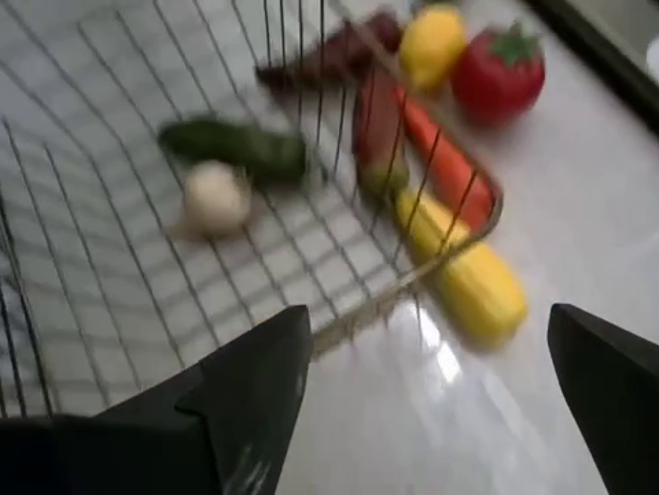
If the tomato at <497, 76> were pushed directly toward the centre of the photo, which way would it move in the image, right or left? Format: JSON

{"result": "left"}

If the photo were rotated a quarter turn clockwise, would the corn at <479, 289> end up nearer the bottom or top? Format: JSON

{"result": "bottom"}

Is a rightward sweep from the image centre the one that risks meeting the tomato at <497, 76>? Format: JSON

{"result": "yes"}

